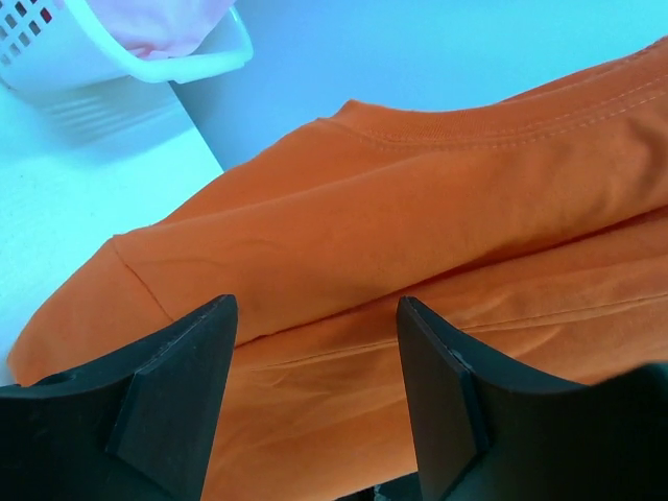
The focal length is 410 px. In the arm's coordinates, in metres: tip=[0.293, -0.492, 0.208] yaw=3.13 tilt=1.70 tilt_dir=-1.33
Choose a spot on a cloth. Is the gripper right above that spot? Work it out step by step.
Cloth: pixel (516, 213)
Where the gripper would land: (314, 303)
Offset right in the picture ≈ 0.001 m
Offset up in the picture ≈ 0.006 m
Picture right, in the arm's axes = (cos(yaw), sin(yaw)) = (cos(3.13), sin(3.13)) = (-1.000, 0.012)
Picture up, in the arm's axes = (-sin(yaw), cos(yaw)) = (-0.012, -1.000)
Move = offset right × picture right + offset up × picture up = 0.001 × (-1.000, 0.012) + 0.006 × (-0.012, -1.000) = (-0.001, -0.006) m
Target = tip + move = (0.293, -0.492) + (-0.001, -0.006) = (0.292, -0.498) m
Length of the move = √((-0.001)² + (-0.006)²) = 0.006 m
Lined up (within 0.02 m)? 0.006 < 0.02, so yes
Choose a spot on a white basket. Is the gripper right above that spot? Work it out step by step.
White basket: pixel (54, 49)
Where the gripper would land: (314, 303)
Offset right in the picture ≈ -0.132 m
Offset up in the picture ≈ 0.148 m
Picture right, in the arm's axes = (cos(yaw), sin(yaw)) = (cos(3.13), sin(3.13)) = (-1.000, 0.012)
Picture up, in the arm's axes = (-sin(yaw), cos(yaw)) = (-0.012, -1.000)
Move = offset right × picture right + offset up × picture up = -0.132 × (-1.000, 0.012) + 0.148 × (-0.012, -1.000) = (0.130, -0.150) m
Target = tip + move = (0.293, -0.492) + (0.130, -0.150) = (0.423, -0.642) m
Length of the move = √(0.130² + (-0.150)²) = 0.198 m
Lined up (within 0.02 m)? 0.198 ≥ 0.02, so no
